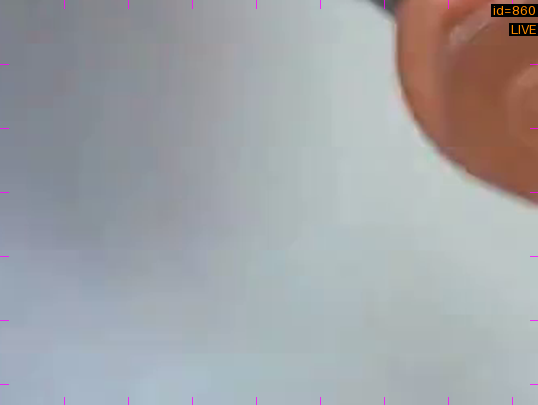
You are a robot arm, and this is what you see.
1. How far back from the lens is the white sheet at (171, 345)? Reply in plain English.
I'd say 10.6 inches.
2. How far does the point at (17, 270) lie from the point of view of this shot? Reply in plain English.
About 10.8 inches from the camera.
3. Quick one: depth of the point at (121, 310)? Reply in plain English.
Somewhere near 10.7 inches.
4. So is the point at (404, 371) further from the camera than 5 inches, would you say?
yes
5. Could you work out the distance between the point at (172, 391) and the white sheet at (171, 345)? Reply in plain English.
Approximately 0.6 inches.
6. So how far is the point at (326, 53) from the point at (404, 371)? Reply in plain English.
Looks like 5.0 inches.
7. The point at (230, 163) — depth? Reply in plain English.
Depth: 11.1 inches.
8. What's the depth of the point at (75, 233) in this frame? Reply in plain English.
Looks like 10.9 inches.
